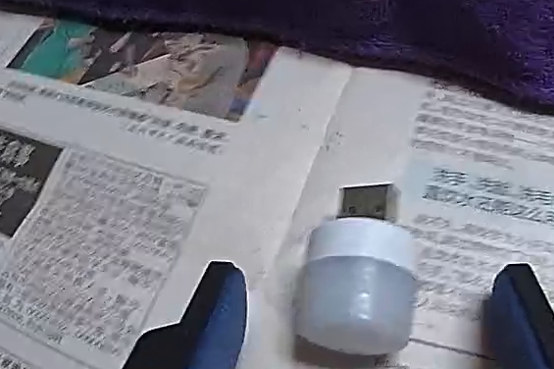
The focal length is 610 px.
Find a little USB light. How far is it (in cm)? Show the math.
Location: (359, 289)
Edges: (299, 272), (415, 272)
Apparent span = 415 − 299 = 116 px
Physical span ≈ 2.2 cm
Depth = focal length × physical span ÷ apparent span = 610 × 2.2 ÷ 116 = 11.6 cm
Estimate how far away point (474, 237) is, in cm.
13.5
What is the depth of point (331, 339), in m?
0.108
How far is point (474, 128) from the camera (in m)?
0.153
